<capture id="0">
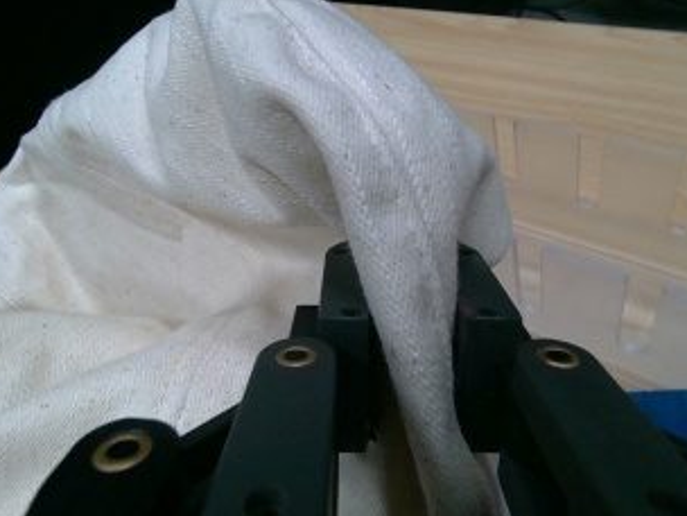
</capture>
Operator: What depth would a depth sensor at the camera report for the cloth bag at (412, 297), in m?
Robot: About 0.085 meters.
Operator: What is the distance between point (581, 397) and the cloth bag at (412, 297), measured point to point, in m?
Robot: Around 0.031 meters, point to point.
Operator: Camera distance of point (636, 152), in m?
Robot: About 0.216 meters from the camera.
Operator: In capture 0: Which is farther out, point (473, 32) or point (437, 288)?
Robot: The farther one is point (473, 32).
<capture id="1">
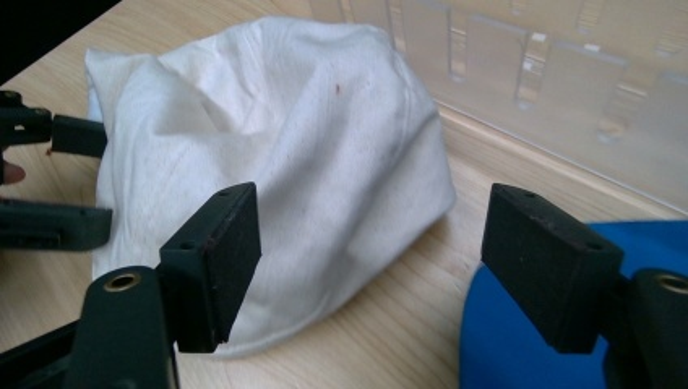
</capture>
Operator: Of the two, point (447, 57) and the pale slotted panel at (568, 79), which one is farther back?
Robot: Point (447, 57), by depth.
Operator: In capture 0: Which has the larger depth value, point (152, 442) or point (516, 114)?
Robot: Farther: point (516, 114)
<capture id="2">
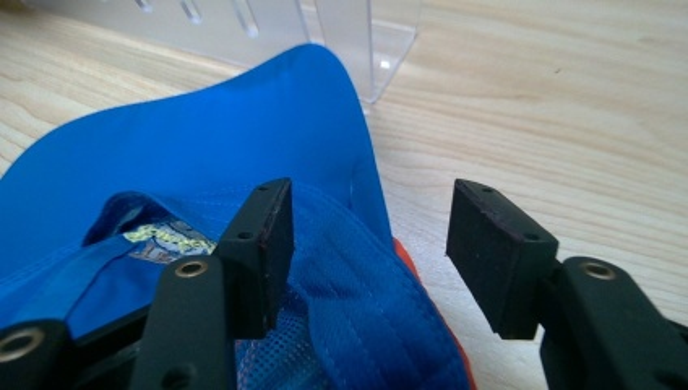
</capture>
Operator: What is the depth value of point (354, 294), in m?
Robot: Roughly 0.097 meters from the viewpoint.
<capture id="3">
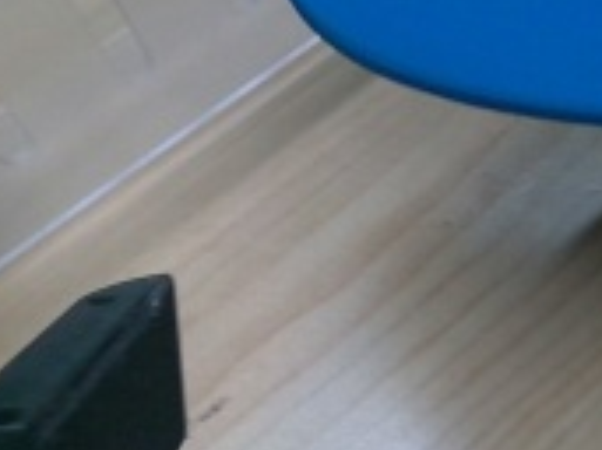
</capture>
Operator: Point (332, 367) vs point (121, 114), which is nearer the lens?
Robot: Point (332, 367), by the look of it.
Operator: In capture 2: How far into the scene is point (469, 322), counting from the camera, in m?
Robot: Maybe 0.127 meters.
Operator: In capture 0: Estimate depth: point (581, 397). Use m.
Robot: Estimated at 0.066 meters.
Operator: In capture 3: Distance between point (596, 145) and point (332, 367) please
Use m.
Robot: Roughly 0.095 meters.
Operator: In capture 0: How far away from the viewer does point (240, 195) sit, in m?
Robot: About 0.168 meters from the camera.
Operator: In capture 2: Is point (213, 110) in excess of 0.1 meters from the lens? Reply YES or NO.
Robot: YES
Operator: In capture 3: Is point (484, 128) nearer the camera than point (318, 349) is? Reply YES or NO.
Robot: NO
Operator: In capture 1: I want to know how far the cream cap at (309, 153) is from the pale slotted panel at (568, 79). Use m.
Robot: The distance is about 0.116 meters.
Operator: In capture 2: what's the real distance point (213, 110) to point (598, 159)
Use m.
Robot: The distance is about 0.184 meters.
